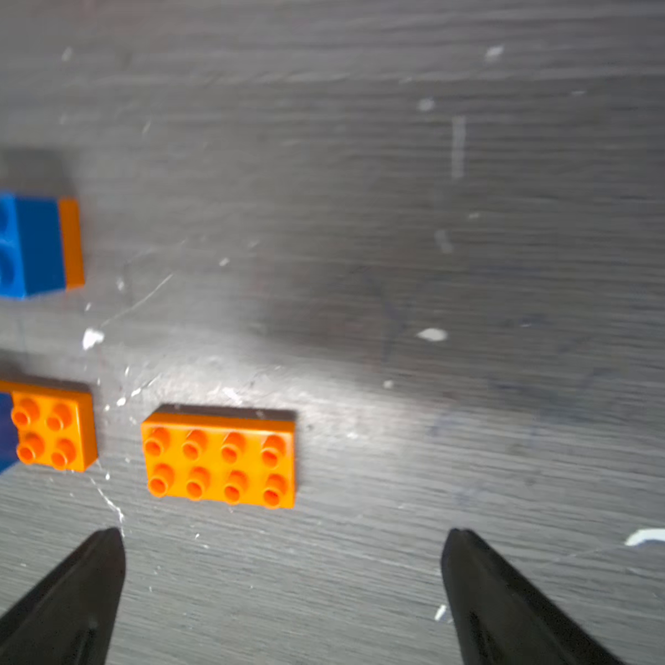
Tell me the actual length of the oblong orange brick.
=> about 6.1 cm
